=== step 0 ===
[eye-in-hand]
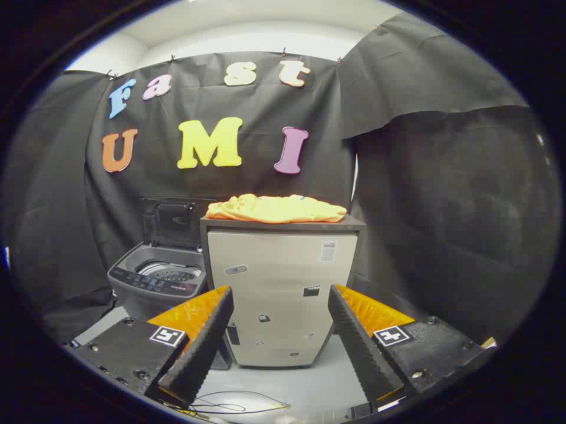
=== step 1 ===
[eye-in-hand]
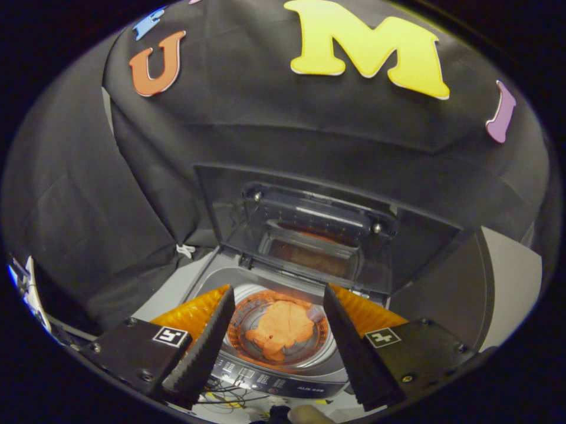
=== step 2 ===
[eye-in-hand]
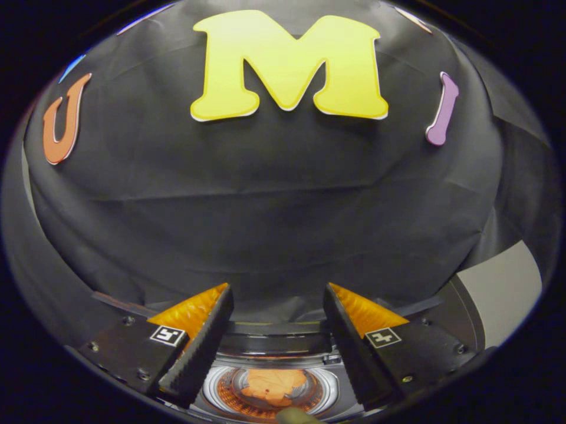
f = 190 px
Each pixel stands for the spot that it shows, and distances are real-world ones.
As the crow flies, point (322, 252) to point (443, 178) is 0.477 meters.
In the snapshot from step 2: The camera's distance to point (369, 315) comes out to 0.091 meters.
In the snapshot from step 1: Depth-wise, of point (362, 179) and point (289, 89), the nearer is point (289, 89).
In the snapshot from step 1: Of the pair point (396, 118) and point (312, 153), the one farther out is point (312, 153).
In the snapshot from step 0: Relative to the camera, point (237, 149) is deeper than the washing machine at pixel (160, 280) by 0.487 meters.
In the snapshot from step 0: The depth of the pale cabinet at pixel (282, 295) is 0.441 meters.
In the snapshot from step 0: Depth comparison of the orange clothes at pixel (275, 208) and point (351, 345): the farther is the orange clothes at pixel (275, 208).
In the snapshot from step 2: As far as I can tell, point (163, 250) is 0.467 meters from the camera.
